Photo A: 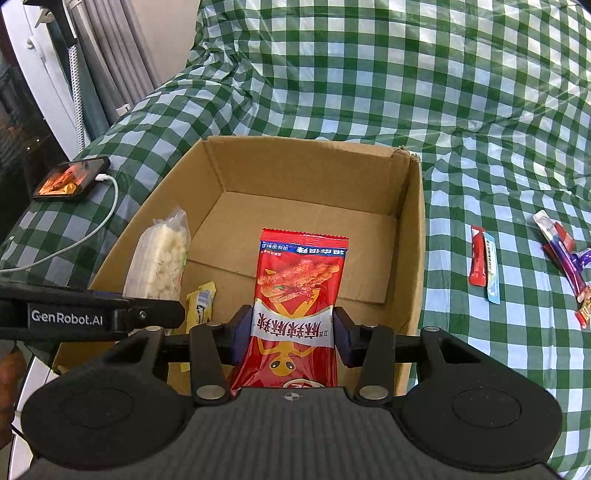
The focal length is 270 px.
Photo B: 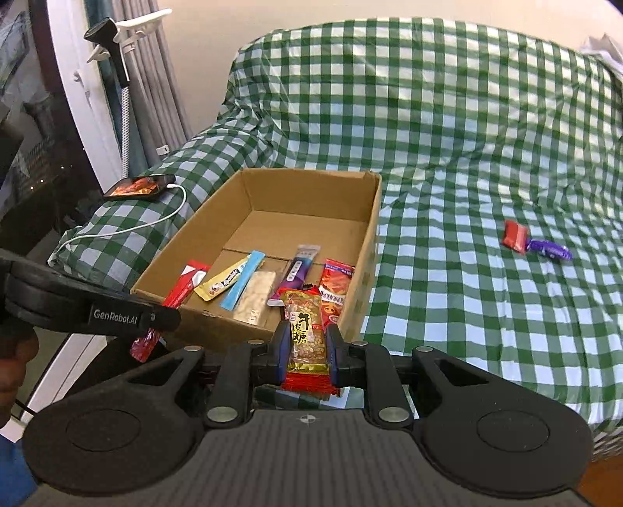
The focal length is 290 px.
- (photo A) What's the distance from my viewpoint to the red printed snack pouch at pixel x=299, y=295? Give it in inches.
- 6.0 in
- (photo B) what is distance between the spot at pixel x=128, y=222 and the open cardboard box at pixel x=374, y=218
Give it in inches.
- 15.9 in
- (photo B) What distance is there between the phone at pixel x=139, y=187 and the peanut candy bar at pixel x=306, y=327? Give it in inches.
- 20.1 in
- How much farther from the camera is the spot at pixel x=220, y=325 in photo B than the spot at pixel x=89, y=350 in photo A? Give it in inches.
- 3.6 in
